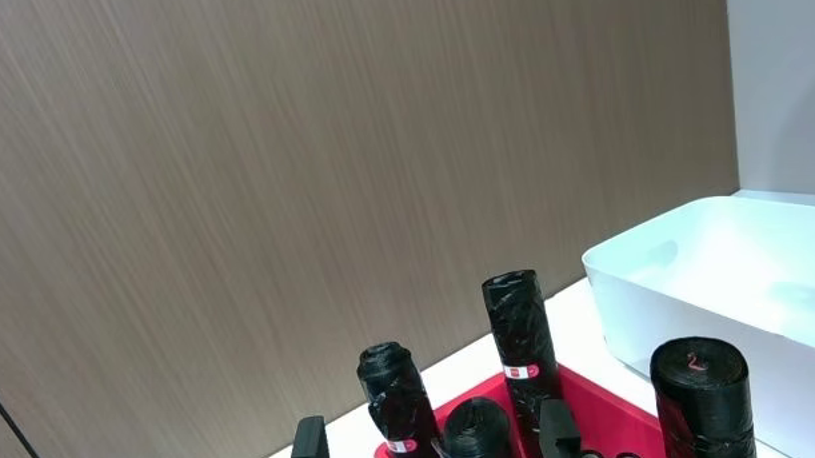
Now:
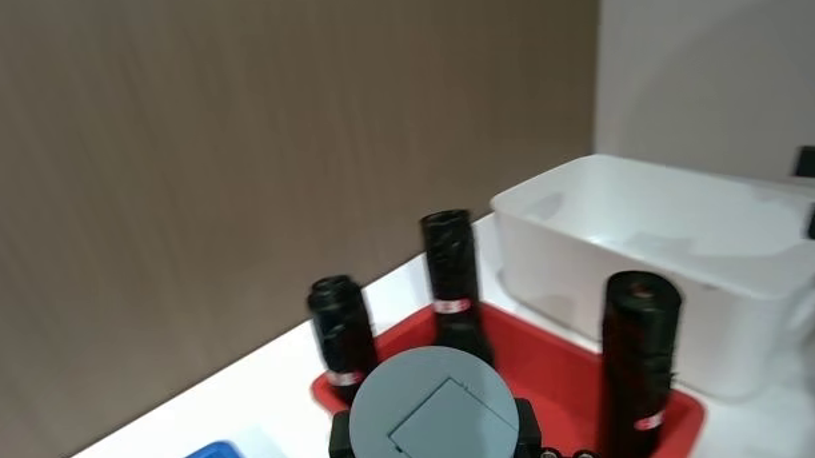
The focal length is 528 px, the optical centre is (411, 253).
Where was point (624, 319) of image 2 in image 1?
[672, 396]
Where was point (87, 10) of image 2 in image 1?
[193, 118]
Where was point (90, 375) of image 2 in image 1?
[203, 428]
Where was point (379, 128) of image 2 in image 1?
[469, 189]
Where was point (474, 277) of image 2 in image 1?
[545, 341]
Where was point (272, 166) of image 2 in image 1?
[361, 234]
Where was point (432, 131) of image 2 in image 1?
[529, 186]
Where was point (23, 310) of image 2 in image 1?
[149, 370]
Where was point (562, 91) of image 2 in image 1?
[686, 128]
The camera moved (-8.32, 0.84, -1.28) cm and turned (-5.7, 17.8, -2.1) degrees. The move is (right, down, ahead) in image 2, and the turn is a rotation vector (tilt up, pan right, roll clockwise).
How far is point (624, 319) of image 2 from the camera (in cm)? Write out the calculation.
Same point in image 1: (672, 396)
Lens distortion: small
With the camera's turn undone = (672, 396) rotated by (5.7, -17.8, 2.1) degrees = (483, 336)
Shift in x = 483 - 624 = -141 px
Pixels from centre = 483 - 411 = 72 px
Depth = (focal length * move right - pixels from centre * move ahead) / shift = (528 * (-8.32) - 72 * (-1.28)) / (-141) = (-4392.96 - (-92.16)) / (-141) = -4300.8 / (-141) = 30.5 cm
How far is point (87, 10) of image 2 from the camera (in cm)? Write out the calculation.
Same point in image 1: (193, 118)
Lens distortion: small
With the camera's turn undone = (193, 118) rotated by (5.7, -17.8, 2.1) degrees = (-42, 10)
Shift in x = -42 - 87 = -129 px
Pixels from centre = -42 - 411 = -453 px
Depth = (focal length * move right - pixels from centre * move ahead) / shift = (528 * (-8.32) - (-453) * (-1.28)) / (-129) = (-4392.96 - 579.84) / (-129) = -4972.8 / (-129) = 38.5 cm
